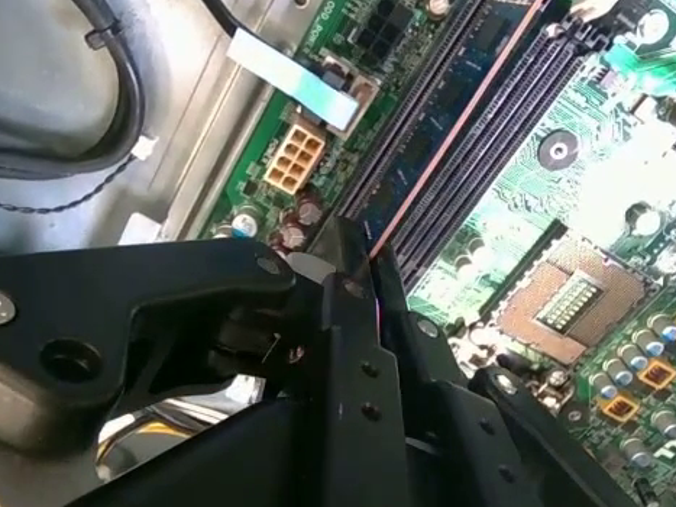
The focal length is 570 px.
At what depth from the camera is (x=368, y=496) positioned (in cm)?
6.6

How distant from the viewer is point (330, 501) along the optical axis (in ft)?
0.205

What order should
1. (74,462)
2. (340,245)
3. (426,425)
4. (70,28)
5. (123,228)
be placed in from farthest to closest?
(123,228), (70,28), (340,245), (426,425), (74,462)

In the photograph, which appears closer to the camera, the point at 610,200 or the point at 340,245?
the point at 340,245

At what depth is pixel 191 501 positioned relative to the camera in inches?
2.50

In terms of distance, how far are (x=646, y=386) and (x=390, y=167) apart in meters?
0.129

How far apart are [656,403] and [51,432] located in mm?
216

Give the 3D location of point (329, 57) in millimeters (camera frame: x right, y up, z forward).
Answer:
(-2, 51, 152)

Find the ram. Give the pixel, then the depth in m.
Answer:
(453, 131), 0.158 m

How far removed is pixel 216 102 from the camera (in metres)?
0.176

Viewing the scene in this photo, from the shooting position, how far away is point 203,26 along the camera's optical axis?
0.168 m

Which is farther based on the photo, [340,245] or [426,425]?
[340,245]

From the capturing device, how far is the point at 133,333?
0.264 ft

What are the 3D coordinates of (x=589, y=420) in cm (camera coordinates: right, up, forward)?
(9.6, -6.4, 21.6)

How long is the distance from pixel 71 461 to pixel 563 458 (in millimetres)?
79

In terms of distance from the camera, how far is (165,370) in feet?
0.319

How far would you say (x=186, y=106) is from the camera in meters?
0.178

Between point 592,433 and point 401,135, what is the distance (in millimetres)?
143
